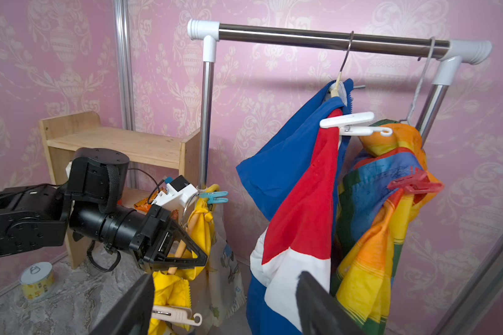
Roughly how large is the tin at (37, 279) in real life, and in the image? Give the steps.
Real size ≈ 9.3 cm
Edge pixels: (34, 264), (41, 296)
Apparent size = √((41 − 34)² + (296 − 264)²) = 33 px
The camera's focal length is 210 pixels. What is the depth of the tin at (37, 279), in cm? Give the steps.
Depth = focal length × real size / apparent size = 210 × 9.3 / 33 = 59.2 cm
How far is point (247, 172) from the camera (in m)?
0.426
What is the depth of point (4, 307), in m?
0.588
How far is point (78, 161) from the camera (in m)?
0.269
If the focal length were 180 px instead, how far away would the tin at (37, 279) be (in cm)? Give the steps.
Depth = focal length × real size / apparent size = 180 × 9.3 / 33 = 50.7 cm
